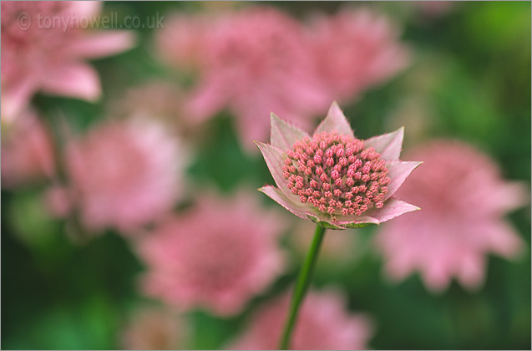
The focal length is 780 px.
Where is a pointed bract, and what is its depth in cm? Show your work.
Position in the image: (275, 165)
Opposite edges: (259, 141), (290, 198)
Apparent size = √((290 − 259)² + (198 − 141)²) = 65 px
Actual size ≈ 1.2 cm
Depth = focal length × actual size ÷ apparent size = 780 × 1.2 ÷ 65 = 14.4 cm
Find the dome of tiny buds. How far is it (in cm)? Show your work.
Position in the image: (336, 174)
Opposite edges: (285, 159), (387, 189)
Apparent size = √((387 − 285)² + (189 − 159)²) = 106 px
Actual size ≈ 1.9 cm
Depth = focal length × actual size ÷ apparent size = 780 × 1.9 ÷ 106 = 14.0 cm
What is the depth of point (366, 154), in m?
0.142
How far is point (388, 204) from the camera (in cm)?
14.1
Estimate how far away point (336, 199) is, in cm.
14.0
